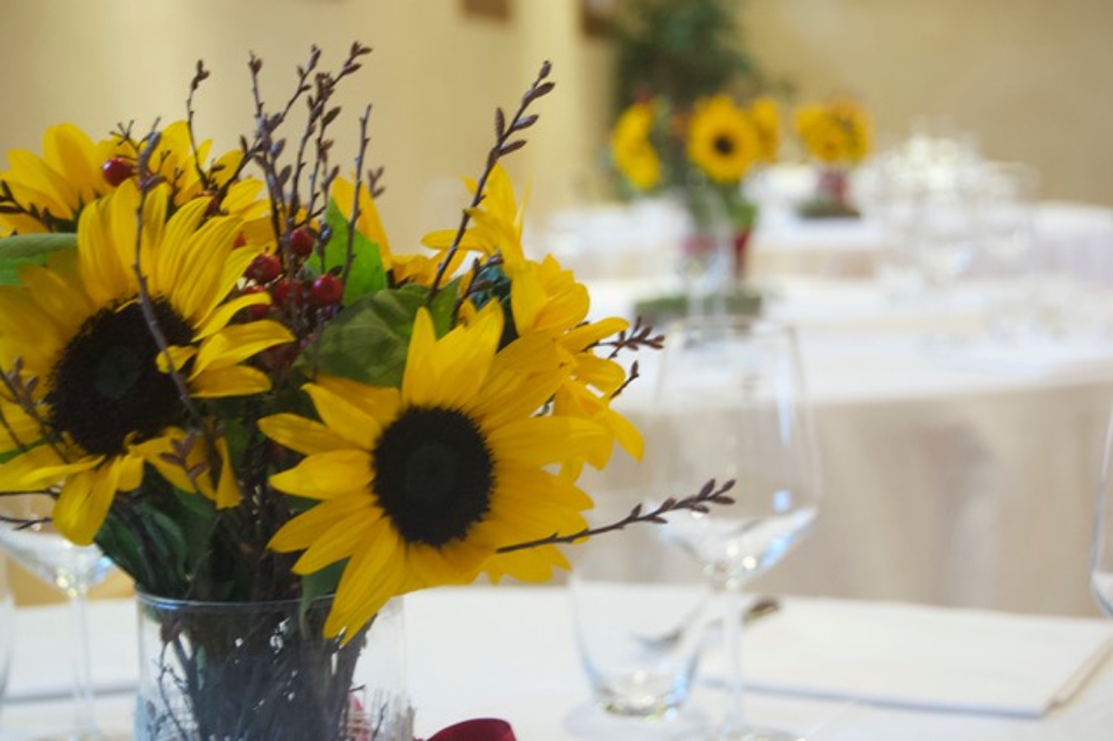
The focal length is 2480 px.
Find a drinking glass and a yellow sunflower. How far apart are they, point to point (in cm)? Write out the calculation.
Drinking glass: at (635, 616), depth ≈ 116.3 cm
Yellow sunflower: at (430, 472), depth ≈ 87.7 cm
Difference in the image plane ≈ 11.4 cm
Depth difference = 116.3 - 87.7 = 28.6 cm
Total distance = √(difference in the image plane² + depth difference²) = √(11.4² + 28.6²) = 30.8 cm
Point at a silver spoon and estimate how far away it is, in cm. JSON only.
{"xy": [748, 618], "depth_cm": 132.0}
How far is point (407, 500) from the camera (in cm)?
86.9
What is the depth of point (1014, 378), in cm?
197.2
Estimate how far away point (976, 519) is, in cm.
192.6
